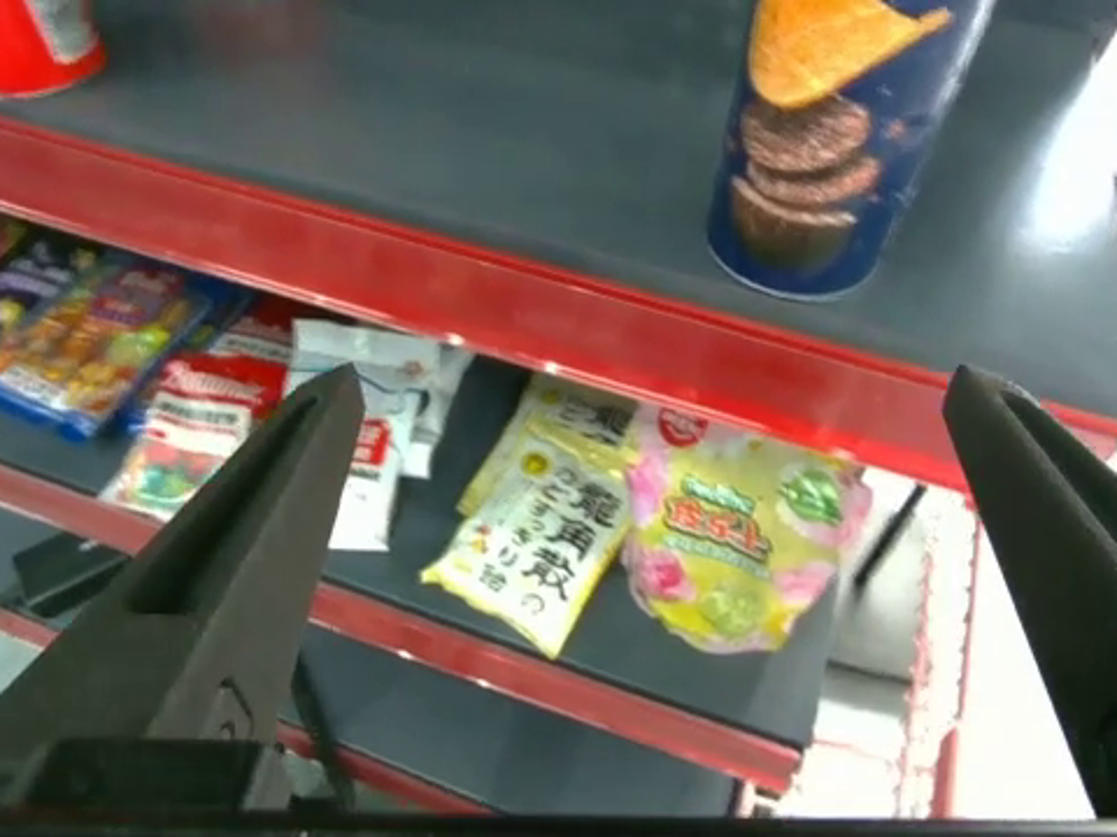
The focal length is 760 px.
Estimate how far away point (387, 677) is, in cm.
98.2
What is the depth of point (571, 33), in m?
0.392
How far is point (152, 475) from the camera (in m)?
0.681
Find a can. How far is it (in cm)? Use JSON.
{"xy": [855, 68], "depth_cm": 20.1}
